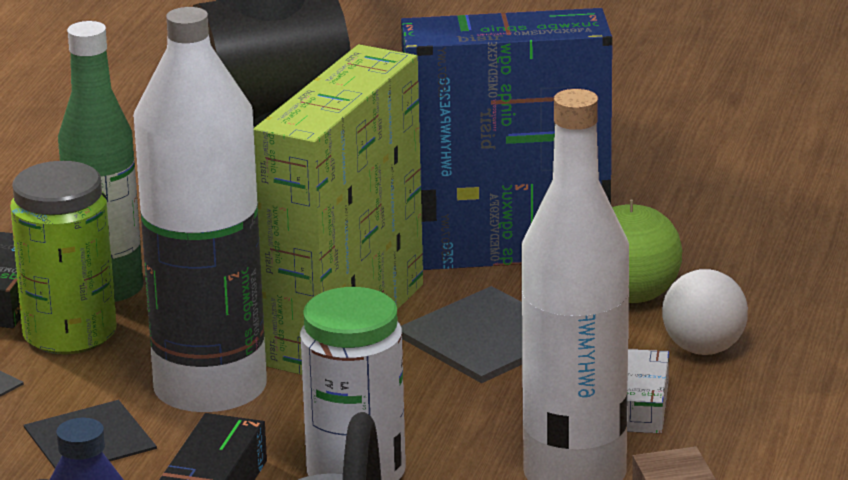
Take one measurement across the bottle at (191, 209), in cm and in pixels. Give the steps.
Real size ≈ 8.6 cm
Edges: (141, 212), (257, 206)
Size in pixels = √((257 - 141)² + (212 - 206)²) = 116 px
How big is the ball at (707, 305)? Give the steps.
Real size ≈ 6.5 cm
Edges: (686, 349), (723, 274)
Size in pixels = √((723 - 686)² + (349 - 274)²) = 84 px
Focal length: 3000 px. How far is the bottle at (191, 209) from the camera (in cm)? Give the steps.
Distance from the camera = focal length × real size / size in pixels = 3000 × 8.6 / 116 = 222.4 cm
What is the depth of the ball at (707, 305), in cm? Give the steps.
Distance from the camera = focal length × real size / size in pixels = 3000 × 6.5 / 84 = 232.1 cm
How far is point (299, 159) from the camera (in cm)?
224.9
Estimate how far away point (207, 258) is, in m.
2.23
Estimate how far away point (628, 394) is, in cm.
224.8
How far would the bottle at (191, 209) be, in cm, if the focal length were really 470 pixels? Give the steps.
Distance from the camera = focal length × real size / size in pixels = 470 × 8.6 / 116 = 34.8 cm
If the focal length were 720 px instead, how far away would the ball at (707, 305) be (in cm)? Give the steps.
Distance from the camera = focal length × real size / size in pixels = 720 × 6.5 / 84 = 55.7 cm
